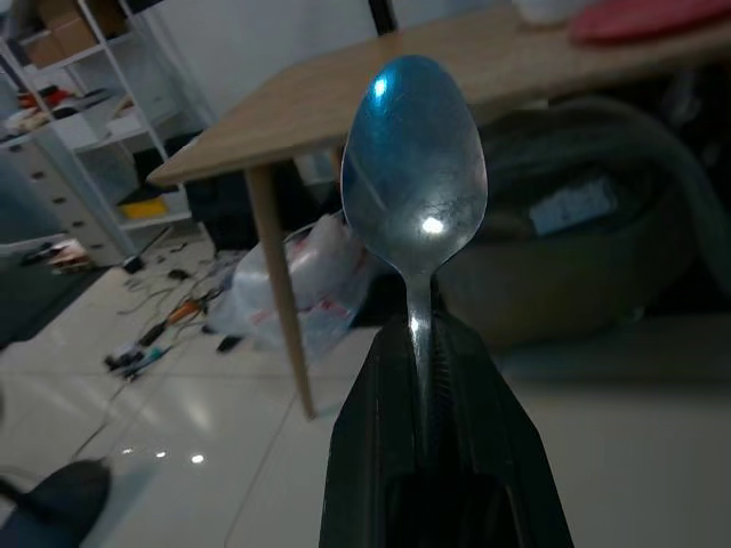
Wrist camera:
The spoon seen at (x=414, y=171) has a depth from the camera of 0.121 m.
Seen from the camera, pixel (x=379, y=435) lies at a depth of 0.068 m.
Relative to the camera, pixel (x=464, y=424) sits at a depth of 0.069 m.
